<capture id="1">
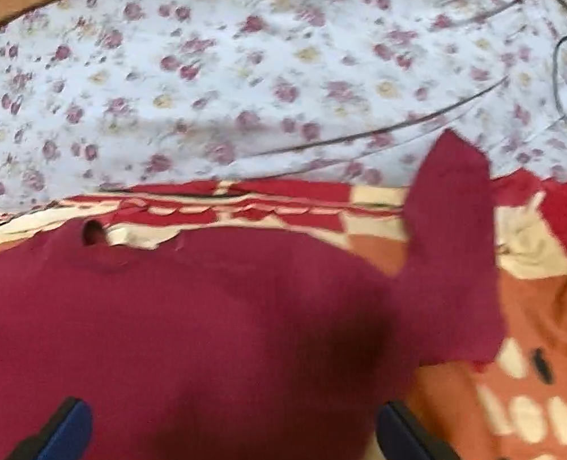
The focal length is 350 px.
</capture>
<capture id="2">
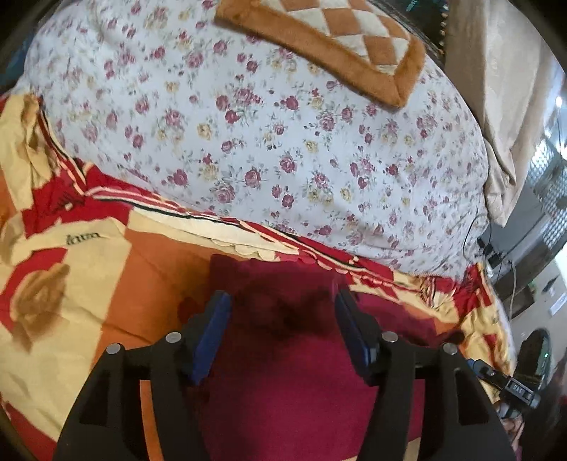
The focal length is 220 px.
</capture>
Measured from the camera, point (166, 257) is 236 mm away.
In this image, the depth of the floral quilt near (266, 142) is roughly 316 mm.
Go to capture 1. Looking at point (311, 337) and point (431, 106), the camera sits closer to point (311, 337).
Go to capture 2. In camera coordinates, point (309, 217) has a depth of 369 mm.
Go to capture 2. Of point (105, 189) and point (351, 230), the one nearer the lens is point (105, 189).
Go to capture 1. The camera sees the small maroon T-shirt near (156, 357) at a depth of 184 mm.
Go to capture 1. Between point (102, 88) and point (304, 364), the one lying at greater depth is point (102, 88).
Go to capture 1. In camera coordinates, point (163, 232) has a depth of 326 mm.
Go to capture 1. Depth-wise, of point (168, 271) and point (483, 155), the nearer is point (168, 271).
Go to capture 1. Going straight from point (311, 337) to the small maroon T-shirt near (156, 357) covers 95 mm.
